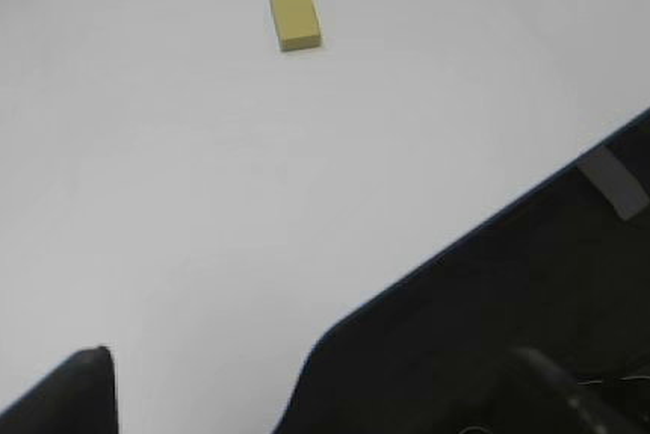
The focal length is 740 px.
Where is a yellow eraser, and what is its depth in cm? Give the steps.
Position in the image: (292, 3)
Opposite edges: (275, 22), (314, 13)
Span in the image = √((314 − 275)² + (22 − 13)²) = 40 px
Physical span ≈ 2.1 cm
Depth = focal length × physical span ÷ span in the image = 740 × 2.1 ÷ 40 = 38.9 cm
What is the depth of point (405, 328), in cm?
100.8
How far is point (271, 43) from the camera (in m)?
0.384
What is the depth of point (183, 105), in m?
0.368
